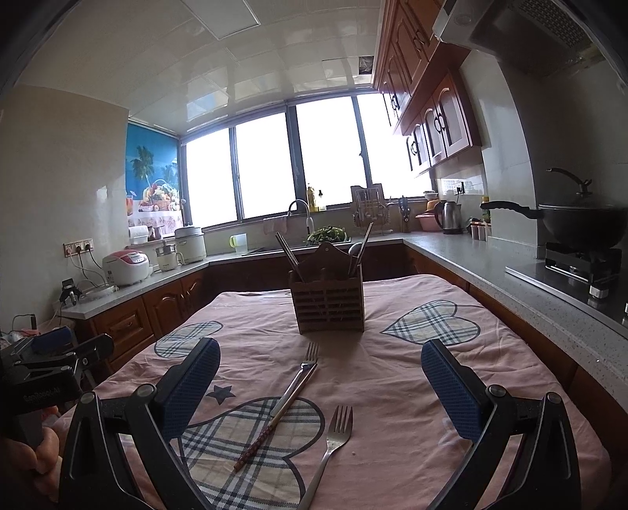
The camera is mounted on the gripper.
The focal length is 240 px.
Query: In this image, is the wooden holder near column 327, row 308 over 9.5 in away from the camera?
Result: yes
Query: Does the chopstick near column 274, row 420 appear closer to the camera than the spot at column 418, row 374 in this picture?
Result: yes
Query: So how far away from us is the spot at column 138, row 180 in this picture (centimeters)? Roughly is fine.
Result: 166 cm
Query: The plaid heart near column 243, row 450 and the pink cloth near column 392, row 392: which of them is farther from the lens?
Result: the pink cloth
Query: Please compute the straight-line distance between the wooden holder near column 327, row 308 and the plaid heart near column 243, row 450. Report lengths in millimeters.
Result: 328 mm
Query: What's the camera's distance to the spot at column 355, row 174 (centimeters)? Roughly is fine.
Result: 218 cm
